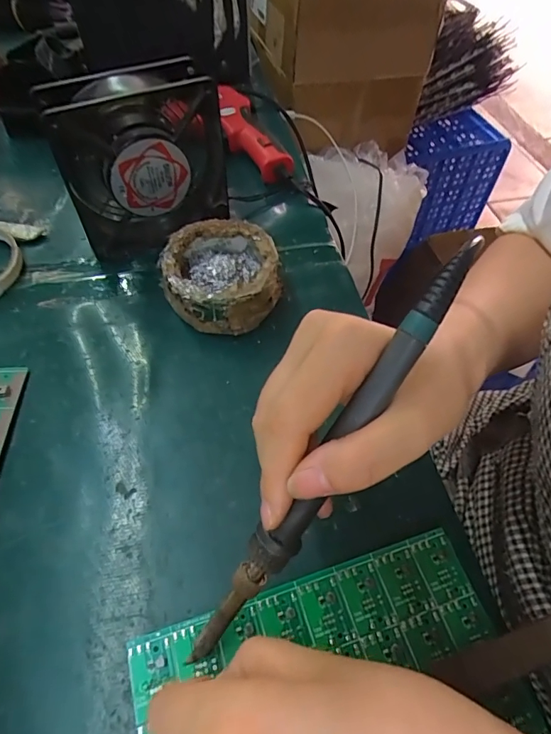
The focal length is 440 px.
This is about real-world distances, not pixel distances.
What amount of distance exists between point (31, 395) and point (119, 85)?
0.712 ft

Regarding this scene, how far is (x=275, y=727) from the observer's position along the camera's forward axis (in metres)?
0.124

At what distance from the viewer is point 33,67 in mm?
428

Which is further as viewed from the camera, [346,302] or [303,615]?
[346,302]

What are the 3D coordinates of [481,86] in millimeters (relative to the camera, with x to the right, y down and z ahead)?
(504, -689, 1084)

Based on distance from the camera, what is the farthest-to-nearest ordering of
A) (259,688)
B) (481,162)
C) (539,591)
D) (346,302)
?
(481,162) → (346,302) → (539,591) → (259,688)

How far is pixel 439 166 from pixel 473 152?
0.319 ft

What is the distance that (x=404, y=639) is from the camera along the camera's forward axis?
8.32 inches

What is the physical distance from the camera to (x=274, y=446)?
0.165 meters

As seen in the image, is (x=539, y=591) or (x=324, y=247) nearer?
(x=539, y=591)

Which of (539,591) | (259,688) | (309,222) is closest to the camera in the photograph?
(259,688)

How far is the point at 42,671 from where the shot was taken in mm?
209

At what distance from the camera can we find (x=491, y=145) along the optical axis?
1.071 m

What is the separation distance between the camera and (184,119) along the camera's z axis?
323 mm

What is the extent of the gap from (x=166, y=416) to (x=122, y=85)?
22.5 cm

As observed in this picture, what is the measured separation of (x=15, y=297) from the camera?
343 mm

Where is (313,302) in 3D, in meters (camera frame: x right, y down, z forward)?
(0.030, -0.051, 0.353)

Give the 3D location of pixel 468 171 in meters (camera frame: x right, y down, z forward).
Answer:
(0.482, -0.487, 1.100)

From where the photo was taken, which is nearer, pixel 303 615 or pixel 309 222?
pixel 303 615

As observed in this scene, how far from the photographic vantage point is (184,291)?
0.998 ft

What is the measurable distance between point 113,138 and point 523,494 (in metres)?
0.376

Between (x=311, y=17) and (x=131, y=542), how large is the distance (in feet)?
2.585

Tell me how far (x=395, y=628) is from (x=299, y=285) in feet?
0.803
